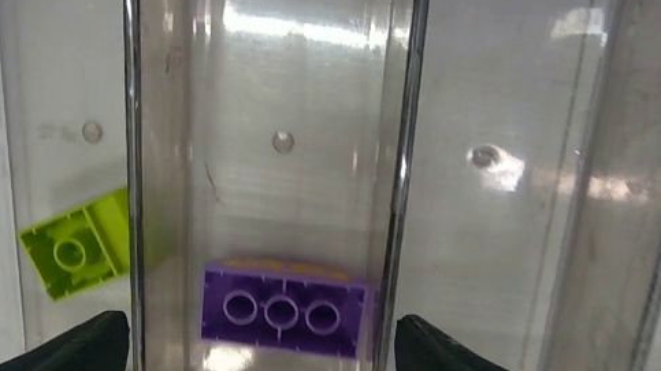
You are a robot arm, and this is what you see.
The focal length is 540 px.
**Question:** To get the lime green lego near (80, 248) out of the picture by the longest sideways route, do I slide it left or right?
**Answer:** Right

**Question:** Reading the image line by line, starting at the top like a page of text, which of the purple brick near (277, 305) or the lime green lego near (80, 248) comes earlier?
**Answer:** The lime green lego

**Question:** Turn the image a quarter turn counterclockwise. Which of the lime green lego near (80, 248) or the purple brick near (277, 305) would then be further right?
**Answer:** The purple brick

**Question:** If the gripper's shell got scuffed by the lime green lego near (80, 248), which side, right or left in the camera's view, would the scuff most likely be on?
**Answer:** Left

